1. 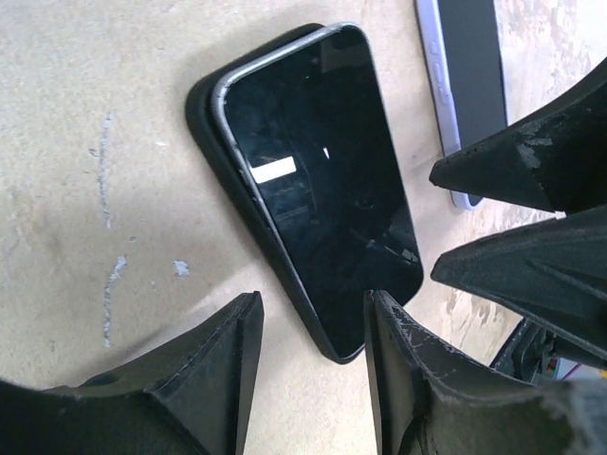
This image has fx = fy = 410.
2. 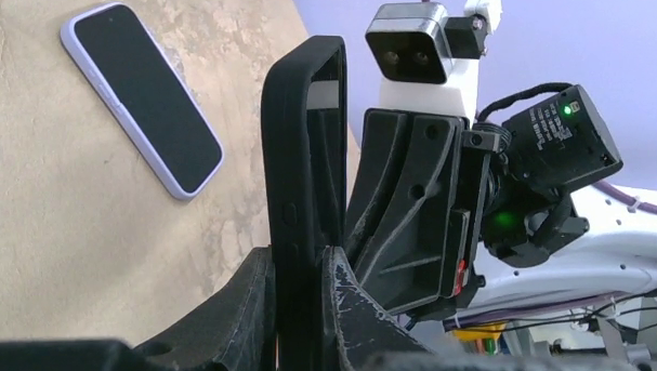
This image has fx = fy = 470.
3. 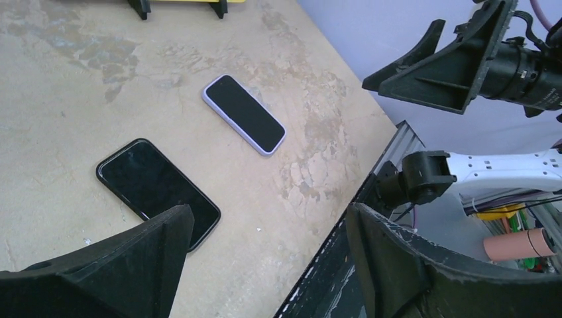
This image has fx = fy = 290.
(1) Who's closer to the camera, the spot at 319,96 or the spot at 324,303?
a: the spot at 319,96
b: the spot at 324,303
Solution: b
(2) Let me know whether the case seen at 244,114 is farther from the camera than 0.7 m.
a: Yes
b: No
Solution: b
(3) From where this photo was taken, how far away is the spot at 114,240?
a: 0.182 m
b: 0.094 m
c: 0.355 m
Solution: b
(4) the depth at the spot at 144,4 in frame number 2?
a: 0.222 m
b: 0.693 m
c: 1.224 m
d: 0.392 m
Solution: d
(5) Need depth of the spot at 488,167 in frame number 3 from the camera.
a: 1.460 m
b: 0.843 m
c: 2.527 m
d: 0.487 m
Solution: d
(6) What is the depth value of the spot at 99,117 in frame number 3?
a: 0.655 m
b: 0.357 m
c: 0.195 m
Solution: b
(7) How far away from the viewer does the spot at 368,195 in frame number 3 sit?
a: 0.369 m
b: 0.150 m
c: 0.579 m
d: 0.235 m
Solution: c
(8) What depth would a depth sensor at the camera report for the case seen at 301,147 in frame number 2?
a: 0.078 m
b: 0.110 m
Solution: b
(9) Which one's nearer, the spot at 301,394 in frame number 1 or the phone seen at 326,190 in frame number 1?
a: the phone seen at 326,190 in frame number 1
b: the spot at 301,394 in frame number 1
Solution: a
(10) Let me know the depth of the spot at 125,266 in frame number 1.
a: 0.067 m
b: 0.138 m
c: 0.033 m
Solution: b
